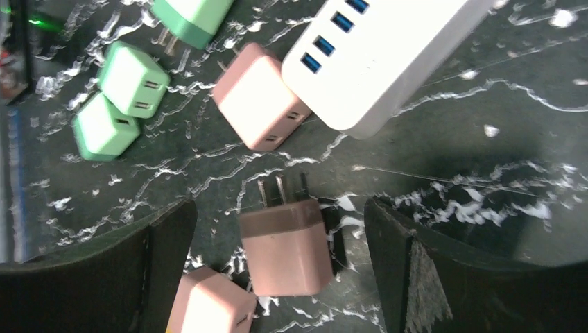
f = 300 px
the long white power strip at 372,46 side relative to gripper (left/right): right
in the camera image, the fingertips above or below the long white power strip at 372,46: below
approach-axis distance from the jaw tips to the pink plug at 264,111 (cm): 4.1
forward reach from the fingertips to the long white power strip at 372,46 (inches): 1.4
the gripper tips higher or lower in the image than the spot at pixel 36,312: higher
